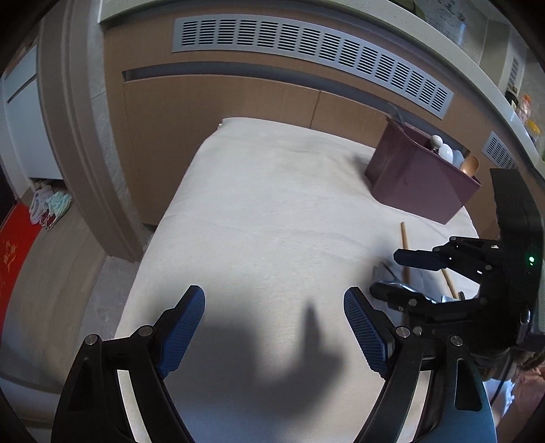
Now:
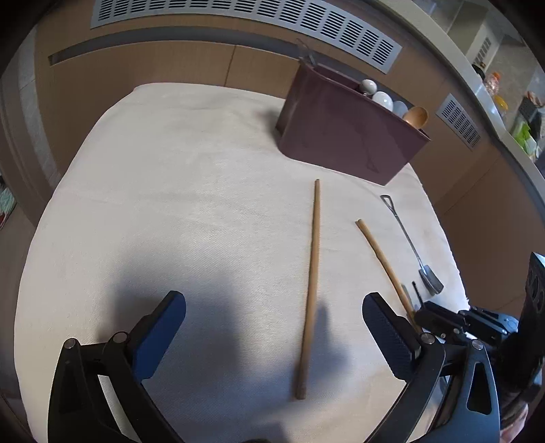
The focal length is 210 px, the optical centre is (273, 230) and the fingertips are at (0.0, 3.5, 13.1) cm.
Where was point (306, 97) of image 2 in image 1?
[398, 155]
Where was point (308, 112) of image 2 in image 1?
[399, 168]
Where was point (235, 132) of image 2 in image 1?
[336, 177]
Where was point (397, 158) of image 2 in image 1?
[455, 203]
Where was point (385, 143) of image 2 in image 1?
[449, 192]
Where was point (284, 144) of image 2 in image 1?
[377, 191]
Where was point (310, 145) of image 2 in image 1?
[395, 193]
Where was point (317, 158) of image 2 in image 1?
[401, 204]
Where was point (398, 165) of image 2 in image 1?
[456, 208]
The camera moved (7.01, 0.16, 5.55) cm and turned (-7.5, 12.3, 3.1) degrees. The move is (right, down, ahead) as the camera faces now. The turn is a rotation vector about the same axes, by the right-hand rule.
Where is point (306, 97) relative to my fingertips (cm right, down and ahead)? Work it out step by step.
In image 1: (398, 155)
Lens distortion: too large to triangulate
Estimated depth ≈ 17.1 cm
Right of the camera ≈ 3.2 cm
Down from the camera ≈ -12.8 cm
Offset = (right, down, depth) - fingertips = (3.2, -12.8, 17.1) - (0.0, 3.5, 13.1) = (3.2, -16.3, 4.0) cm
Between the fingers? no
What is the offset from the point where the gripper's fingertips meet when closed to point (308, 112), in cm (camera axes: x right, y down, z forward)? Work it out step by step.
In image 1: (399, 168)
Lens distortion: too large to triangulate
Estimated depth ≈ 18.2 cm
Right of the camera ≈ 3.5 cm
Down from the camera ≈ -11.7 cm
Offset = (right, down, depth) - fingertips = (3.5, -11.7, 18.2) - (0.0, 3.5, 13.1) = (3.5, -15.2, 5.1) cm
Between the fingers? no
